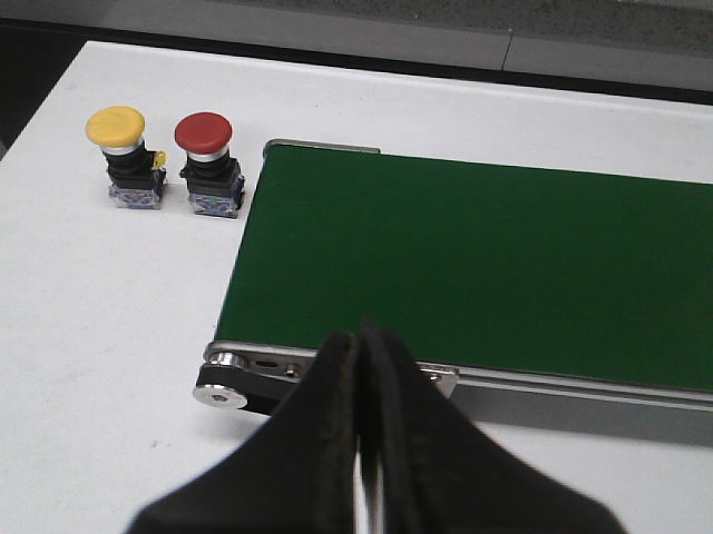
What distance separates the spot at x=287, y=167 from the camera? Use a full sentence.
The distance between the lens and the spot at x=287, y=167 is 36 cm.

Give an estimate of the distance between the spot at x=569, y=371 and the spot at x=88, y=71. Use a full sentence.
The distance of the spot at x=569, y=371 from the spot at x=88, y=71 is about 49 cm.

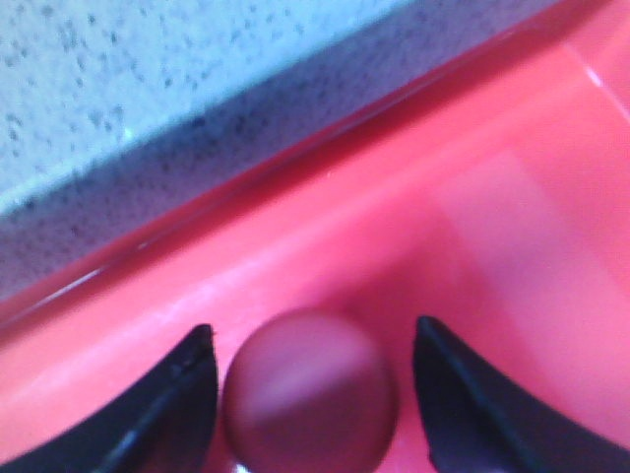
What distance separates the spot at x=217, y=317 from the camera? Use a full sentence.
The distance between the lens and the spot at x=217, y=317 is 19 cm.

Give an estimate of the distance between the spot at x=64, y=186 and the spot at x=459, y=228. Use a full sentence.
The distance of the spot at x=64, y=186 from the spot at x=459, y=228 is about 14 cm.

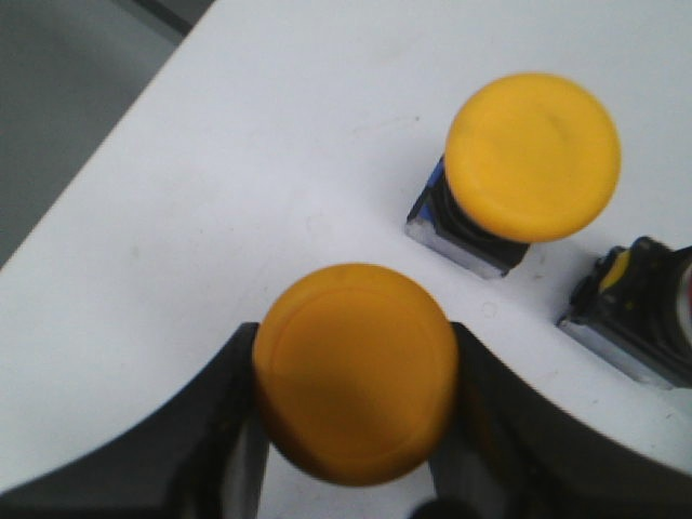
What distance separates the spot at x=105, y=330 from the camera? Use a full sentence.
The distance between the lens and the spot at x=105, y=330 is 19 cm.

Give an estimate of the distance between the spot at x=195, y=60 and the spot at x=369, y=177. Use a full sentence.
The distance of the spot at x=195, y=60 from the spot at x=369, y=177 is about 8 cm.

